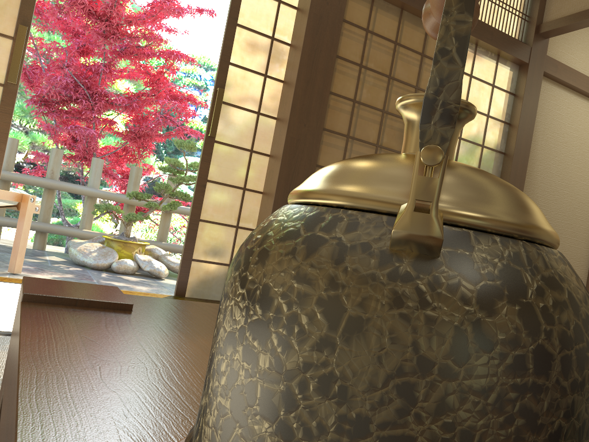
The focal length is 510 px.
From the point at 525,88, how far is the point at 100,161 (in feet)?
13.4

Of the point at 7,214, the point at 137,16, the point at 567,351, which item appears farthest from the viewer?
the point at 7,214

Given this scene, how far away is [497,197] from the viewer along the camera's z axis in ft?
0.65

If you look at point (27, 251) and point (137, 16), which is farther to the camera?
point (137, 16)

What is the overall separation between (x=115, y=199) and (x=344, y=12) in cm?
315

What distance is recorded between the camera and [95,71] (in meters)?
5.57

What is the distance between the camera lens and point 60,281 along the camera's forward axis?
28.7 inches

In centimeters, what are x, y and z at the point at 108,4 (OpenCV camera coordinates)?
(-181, -210, 497)

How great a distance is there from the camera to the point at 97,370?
409mm

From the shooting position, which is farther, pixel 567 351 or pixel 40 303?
pixel 40 303

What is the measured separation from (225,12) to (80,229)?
233 inches

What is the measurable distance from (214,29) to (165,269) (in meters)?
6.31

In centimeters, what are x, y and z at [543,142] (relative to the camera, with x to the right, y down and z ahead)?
(217, -68, 443)

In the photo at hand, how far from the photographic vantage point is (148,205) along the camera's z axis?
15.9 ft

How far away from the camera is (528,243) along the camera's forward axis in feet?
0.63

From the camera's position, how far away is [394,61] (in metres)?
3.66

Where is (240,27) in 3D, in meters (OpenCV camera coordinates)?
(-0.34, -1.22, 3.22)

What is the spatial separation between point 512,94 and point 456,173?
177 inches

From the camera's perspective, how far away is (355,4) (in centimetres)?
348

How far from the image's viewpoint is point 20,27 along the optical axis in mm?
2609

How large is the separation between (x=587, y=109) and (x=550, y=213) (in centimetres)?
106

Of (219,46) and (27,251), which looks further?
(219,46)

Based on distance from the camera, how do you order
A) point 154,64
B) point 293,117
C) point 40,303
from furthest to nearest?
point 154,64
point 293,117
point 40,303
